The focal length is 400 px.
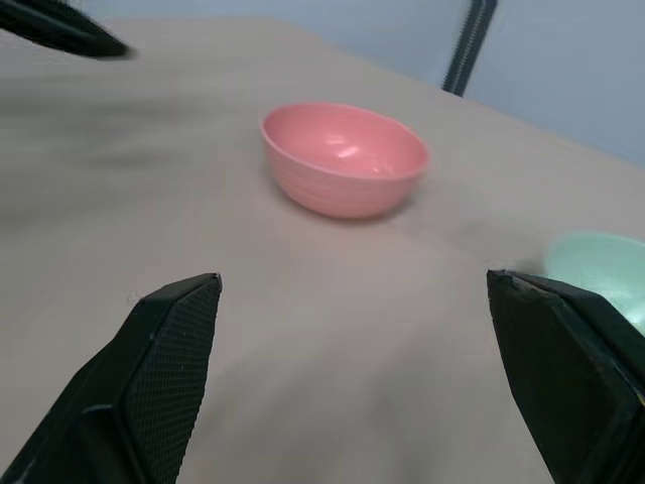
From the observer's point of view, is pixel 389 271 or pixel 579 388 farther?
pixel 389 271

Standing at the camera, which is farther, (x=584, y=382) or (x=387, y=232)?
(x=387, y=232)

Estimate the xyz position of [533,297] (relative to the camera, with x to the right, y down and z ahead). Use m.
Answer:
(0.043, 0.011, 0.078)

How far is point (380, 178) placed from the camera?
10.28 inches

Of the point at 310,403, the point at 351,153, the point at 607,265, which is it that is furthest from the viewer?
the point at 351,153

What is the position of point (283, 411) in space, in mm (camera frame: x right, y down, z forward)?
(-15, 74, 171)

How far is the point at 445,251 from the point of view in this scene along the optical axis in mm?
297

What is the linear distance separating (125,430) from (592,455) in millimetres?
71

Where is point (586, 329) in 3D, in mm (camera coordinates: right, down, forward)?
(45, 15, 66)

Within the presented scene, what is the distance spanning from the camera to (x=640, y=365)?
0.058 meters

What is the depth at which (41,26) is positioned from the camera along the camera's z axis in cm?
20.6

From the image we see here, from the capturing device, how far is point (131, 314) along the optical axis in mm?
72

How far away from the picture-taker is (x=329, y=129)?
344mm

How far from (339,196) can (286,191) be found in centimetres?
4.4

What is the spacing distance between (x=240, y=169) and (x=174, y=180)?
0.054 m

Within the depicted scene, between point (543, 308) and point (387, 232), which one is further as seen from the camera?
point (387, 232)

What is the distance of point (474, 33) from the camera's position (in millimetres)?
860

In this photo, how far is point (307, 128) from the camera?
335 mm

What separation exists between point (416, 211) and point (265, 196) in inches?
4.93

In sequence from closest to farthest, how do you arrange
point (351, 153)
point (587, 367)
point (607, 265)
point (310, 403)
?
point (587, 367) → point (310, 403) → point (607, 265) → point (351, 153)

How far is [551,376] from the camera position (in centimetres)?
7.1
